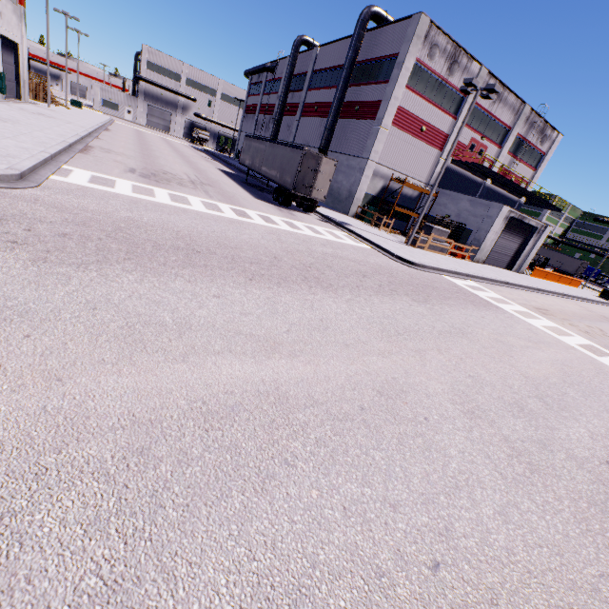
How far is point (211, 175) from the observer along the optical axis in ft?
82.1

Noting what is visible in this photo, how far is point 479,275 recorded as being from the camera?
19.5 meters

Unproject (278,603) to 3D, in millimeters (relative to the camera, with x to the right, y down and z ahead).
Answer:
(-191, 2186, 2225)

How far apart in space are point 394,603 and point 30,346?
4.54 meters

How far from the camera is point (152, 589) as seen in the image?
2.08 metres

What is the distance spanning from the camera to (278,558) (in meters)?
2.48

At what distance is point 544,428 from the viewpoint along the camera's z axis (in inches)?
221

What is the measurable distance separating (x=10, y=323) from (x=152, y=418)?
2366 mm

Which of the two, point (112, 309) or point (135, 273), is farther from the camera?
point (135, 273)

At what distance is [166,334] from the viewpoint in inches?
182

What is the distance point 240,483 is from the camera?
293 cm

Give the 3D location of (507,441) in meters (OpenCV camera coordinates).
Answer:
(3.28, 2.20, 4.91)

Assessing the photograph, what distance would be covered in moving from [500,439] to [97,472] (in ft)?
18.0

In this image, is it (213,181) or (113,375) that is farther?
(213,181)

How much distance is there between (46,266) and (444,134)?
3244 centimetres

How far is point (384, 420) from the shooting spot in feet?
14.5

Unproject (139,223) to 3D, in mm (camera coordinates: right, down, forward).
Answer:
(-4765, -2348, 8789)

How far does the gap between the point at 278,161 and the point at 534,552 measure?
2410 cm

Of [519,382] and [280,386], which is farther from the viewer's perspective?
[519,382]

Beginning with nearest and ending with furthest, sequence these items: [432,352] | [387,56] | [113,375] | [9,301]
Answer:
[113,375], [9,301], [432,352], [387,56]

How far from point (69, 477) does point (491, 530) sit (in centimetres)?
421

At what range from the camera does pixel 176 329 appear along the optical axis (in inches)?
189

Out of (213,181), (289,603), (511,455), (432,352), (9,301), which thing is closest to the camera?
(289,603)
